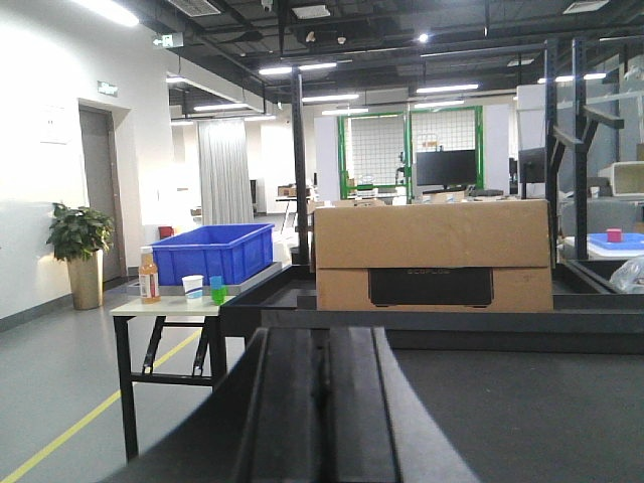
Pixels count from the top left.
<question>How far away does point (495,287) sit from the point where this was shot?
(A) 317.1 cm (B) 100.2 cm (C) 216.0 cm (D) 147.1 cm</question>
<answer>B</answer>
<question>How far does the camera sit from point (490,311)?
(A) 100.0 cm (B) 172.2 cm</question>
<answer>A</answer>
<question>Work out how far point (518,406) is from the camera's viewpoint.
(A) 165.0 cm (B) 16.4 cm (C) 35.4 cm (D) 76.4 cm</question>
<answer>D</answer>
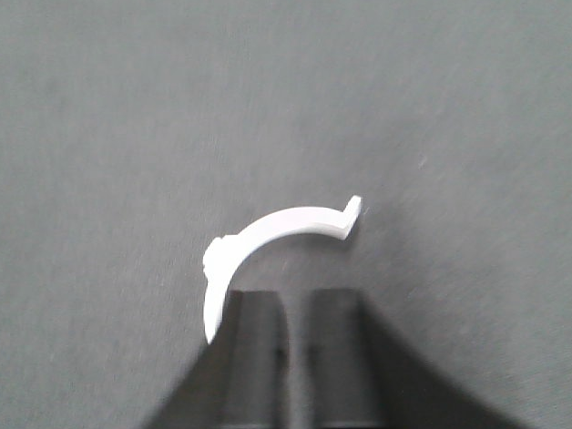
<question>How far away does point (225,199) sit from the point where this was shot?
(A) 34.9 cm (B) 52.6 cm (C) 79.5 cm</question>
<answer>A</answer>
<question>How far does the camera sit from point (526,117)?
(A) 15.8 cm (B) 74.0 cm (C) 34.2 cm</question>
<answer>C</answer>
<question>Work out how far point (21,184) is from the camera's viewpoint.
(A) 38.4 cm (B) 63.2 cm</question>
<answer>A</answer>
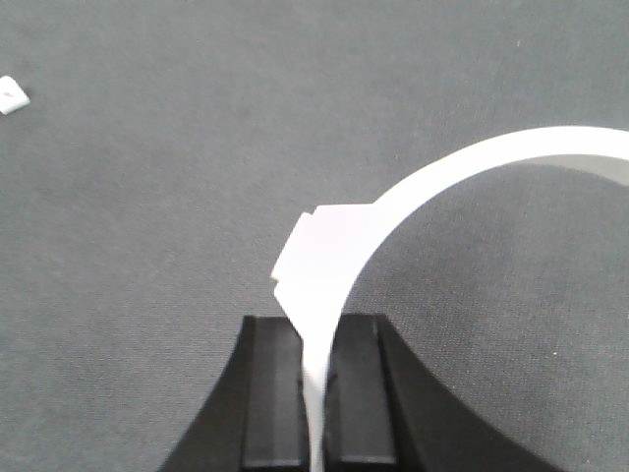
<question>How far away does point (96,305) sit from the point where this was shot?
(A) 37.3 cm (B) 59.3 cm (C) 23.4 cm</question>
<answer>A</answer>
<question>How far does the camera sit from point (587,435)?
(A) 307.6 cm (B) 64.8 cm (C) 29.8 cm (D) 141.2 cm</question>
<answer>C</answer>
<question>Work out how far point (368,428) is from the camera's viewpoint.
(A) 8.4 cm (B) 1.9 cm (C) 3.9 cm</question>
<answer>A</answer>
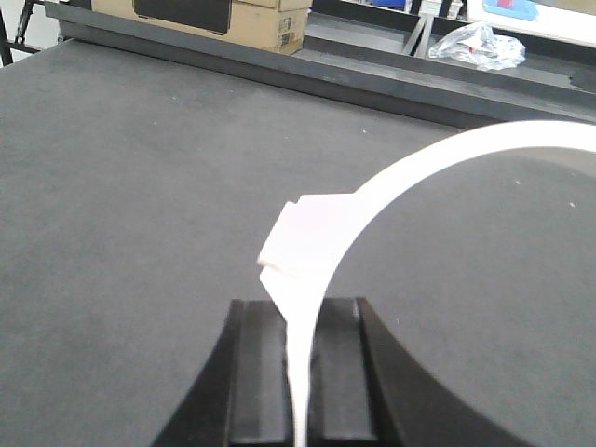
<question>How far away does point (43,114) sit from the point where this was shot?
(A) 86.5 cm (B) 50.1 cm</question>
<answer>A</answer>
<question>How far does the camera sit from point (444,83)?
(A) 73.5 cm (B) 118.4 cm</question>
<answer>B</answer>
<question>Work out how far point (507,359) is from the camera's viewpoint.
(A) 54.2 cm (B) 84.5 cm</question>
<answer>A</answer>
